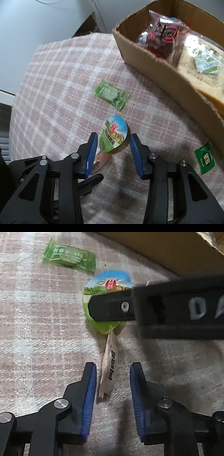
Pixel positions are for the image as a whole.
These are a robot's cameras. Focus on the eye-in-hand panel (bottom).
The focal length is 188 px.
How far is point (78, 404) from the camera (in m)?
0.075
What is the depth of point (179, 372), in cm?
15.8
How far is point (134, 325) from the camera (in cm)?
16.0
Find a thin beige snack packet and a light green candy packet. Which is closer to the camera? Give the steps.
Thin beige snack packet: pixel (109, 364), depth: about 12.0 cm
Light green candy packet: pixel (69, 257), depth: about 15.4 cm
Depths: 12.0 < 15.4
Closer: thin beige snack packet
